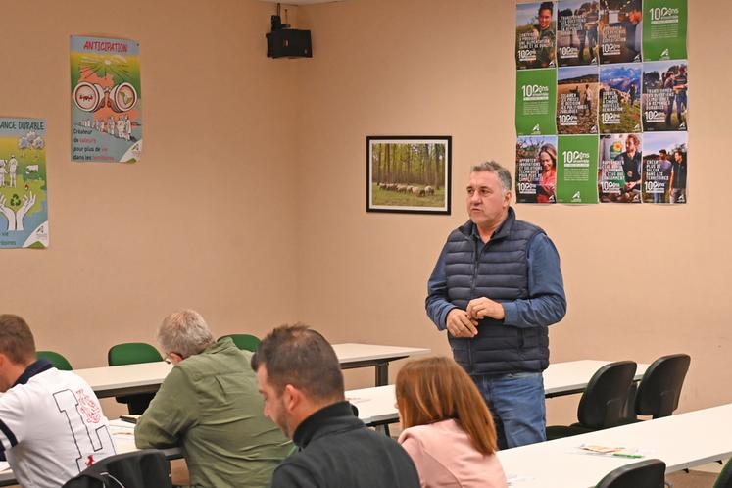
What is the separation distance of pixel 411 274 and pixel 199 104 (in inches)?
77.7

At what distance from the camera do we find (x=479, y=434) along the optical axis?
2.90 m

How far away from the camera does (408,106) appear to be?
26.4 feet

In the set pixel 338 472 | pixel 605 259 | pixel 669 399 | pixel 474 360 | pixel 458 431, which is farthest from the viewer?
pixel 605 259

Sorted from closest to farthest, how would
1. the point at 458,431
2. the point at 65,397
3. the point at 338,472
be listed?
the point at 338,472 → the point at 458,431 → the point at 65,397

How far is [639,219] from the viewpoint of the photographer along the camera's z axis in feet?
22.8

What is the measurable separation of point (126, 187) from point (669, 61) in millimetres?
3682

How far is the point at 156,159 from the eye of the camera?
775 centimetres

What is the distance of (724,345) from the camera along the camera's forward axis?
6.61 meters

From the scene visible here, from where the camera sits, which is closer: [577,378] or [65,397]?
[65,397]

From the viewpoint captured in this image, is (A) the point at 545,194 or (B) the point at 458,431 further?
(A) the point at 545,194

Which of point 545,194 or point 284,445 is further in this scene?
point 545,194

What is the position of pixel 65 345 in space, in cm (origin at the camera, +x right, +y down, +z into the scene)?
(-198, 67, 726)

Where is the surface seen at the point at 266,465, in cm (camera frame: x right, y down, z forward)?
(-37, 82, 410)

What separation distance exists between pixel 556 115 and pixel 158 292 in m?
3.02

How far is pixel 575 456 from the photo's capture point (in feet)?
12.8

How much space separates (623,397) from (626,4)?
8.69 feet

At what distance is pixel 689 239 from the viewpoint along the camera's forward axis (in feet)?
22.1

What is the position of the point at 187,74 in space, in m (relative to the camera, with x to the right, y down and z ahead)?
(-1.28, -1.21, 7.91)

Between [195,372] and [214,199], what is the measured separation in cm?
417

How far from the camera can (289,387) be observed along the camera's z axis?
7.32 feet

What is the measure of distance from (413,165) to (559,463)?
4.45 m

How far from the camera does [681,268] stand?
6.77 metres
